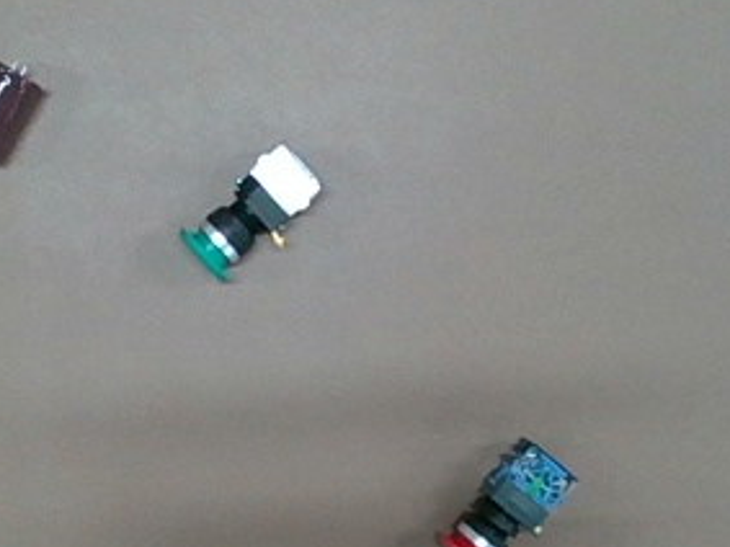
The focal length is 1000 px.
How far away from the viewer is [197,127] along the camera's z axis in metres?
0.565

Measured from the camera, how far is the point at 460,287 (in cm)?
58.3

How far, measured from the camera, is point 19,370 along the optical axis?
0.561 metres

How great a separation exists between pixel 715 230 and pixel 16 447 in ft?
1.386

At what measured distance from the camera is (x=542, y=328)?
1.931 feet

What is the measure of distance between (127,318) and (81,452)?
0.084 metres

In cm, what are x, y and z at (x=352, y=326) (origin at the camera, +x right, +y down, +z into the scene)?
(-0.9, 3.1, 57.8)

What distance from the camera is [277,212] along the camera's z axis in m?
0.544

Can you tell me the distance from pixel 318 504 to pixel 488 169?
21.7 cm

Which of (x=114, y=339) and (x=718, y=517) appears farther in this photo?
(x=718, y=517)

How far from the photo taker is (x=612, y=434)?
595 millimetres

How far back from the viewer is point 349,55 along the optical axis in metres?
0.571

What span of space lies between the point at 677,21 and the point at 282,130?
0.749 ft

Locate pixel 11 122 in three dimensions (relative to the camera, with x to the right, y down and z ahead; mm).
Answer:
(-194, -83, 537)

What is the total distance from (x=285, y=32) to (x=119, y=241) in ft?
0.492

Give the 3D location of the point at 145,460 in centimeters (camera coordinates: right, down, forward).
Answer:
(-12.9, 11.0, 57.0)

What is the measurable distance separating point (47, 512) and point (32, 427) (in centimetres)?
5.2

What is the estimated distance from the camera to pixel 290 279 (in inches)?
22.58

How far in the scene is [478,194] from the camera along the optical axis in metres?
0.582
